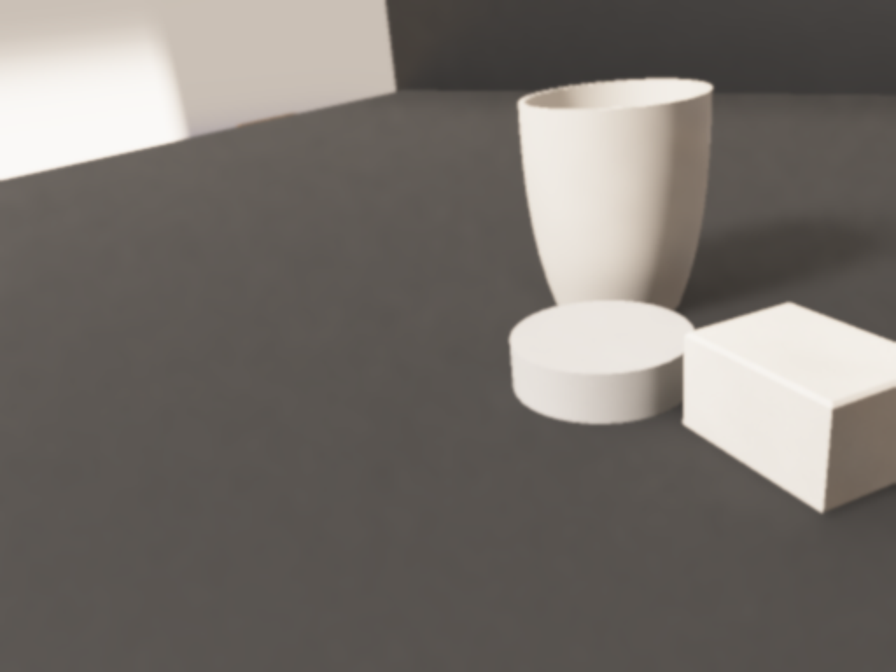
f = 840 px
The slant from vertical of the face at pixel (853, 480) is 0°.
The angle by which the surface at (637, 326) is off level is 0°.
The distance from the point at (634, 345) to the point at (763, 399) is 6 cm.
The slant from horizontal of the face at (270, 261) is 0°.
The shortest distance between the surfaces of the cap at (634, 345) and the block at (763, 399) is 1 cm.
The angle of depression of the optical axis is 23°.
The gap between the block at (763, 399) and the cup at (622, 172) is 6 cm.
